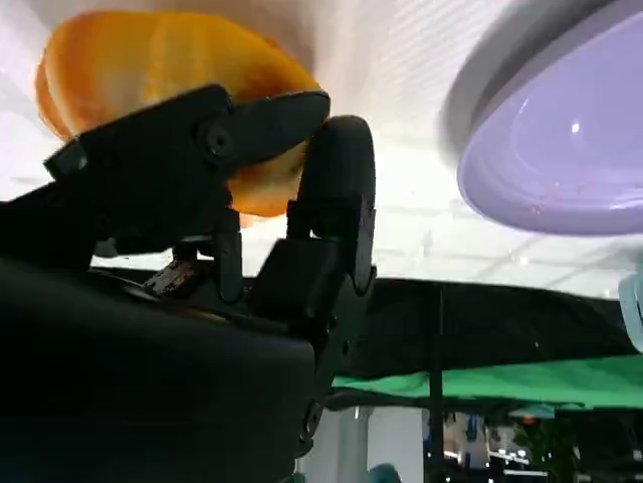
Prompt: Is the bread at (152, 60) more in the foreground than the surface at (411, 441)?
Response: Yep

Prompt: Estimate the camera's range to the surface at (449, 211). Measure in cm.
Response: ~29 cm

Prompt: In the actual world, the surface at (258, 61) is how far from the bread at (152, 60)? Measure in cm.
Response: ~3 cm

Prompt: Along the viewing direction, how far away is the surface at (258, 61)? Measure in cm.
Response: ~12 cm

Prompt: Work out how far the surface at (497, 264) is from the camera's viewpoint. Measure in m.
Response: ~0.38 m

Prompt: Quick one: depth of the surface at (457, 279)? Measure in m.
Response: ~0.44 m

